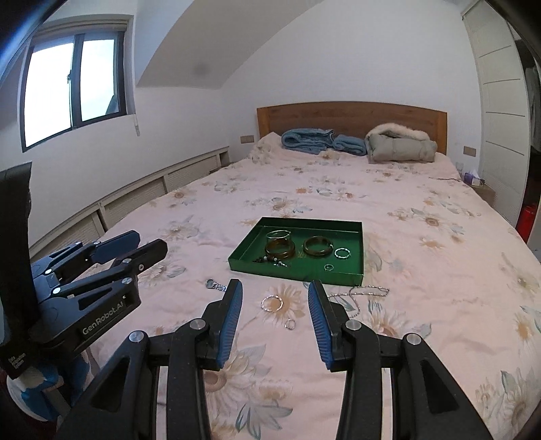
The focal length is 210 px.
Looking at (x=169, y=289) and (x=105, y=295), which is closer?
(x=105, y=295)

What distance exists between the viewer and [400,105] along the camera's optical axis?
1.332 m

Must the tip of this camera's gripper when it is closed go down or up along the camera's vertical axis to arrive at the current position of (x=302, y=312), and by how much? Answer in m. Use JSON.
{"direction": "down", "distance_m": 0.110}

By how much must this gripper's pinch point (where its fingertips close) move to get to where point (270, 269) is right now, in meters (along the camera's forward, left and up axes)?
(0.310, 0.011, -0.046)

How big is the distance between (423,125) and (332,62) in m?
0.995

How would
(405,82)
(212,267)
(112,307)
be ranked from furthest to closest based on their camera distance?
(405,82) → (212,267) → (112,307)

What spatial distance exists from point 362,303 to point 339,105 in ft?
5.877

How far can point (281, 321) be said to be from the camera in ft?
1.122

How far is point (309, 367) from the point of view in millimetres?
257

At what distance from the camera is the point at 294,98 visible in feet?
5.639

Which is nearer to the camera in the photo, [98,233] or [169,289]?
[169,289]

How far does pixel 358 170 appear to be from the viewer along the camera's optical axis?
45.69 inches

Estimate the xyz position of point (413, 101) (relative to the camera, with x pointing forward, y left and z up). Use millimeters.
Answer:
(1281, -1225, 1153)

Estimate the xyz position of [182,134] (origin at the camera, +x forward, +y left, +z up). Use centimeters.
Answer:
(161.1, 83.8, 86.7)

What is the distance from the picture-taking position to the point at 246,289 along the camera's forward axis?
0.421m

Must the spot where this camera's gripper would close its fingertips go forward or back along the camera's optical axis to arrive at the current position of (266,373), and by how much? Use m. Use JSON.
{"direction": "forward", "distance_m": 0.126}

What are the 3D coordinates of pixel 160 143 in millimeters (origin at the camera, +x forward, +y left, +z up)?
(1419, 939, 721)

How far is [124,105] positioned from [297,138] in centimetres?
145.6

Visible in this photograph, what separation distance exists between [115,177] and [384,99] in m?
2.250

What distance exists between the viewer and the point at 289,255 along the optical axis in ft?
1.650

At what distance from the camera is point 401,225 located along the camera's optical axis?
56.6 cm

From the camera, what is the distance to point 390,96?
4.465 feet

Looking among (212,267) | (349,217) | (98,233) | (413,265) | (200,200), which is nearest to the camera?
(413,265)

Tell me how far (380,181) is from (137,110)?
171.2 cm

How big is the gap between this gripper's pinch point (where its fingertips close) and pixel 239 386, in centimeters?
21.9

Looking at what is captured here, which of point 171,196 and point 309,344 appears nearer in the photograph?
point 309,344

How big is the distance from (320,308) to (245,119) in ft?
7.577
